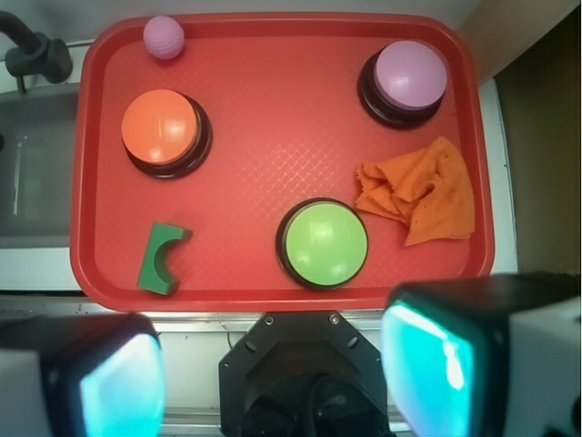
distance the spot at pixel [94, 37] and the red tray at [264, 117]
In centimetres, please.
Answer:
21.2cm
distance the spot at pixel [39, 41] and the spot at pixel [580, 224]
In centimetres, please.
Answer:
52.2cm
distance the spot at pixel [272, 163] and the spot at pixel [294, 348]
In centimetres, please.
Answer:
17.1cm
